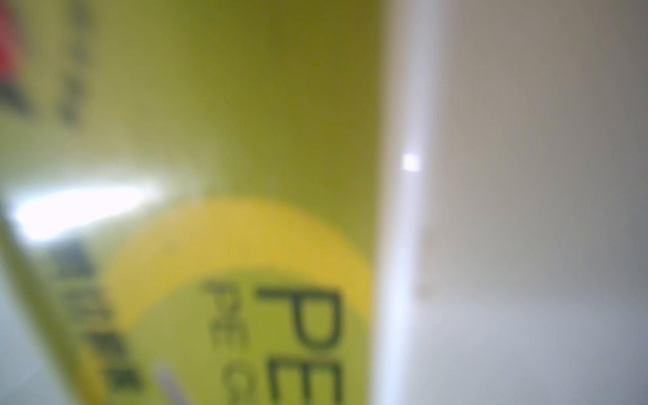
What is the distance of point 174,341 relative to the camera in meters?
0.076

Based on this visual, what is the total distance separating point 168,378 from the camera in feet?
0.237

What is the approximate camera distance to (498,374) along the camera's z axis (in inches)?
3.47

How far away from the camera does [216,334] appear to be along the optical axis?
0.088m

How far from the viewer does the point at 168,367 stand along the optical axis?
7.2 cm

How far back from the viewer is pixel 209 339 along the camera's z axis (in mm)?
88

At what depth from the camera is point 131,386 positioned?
0.059 m
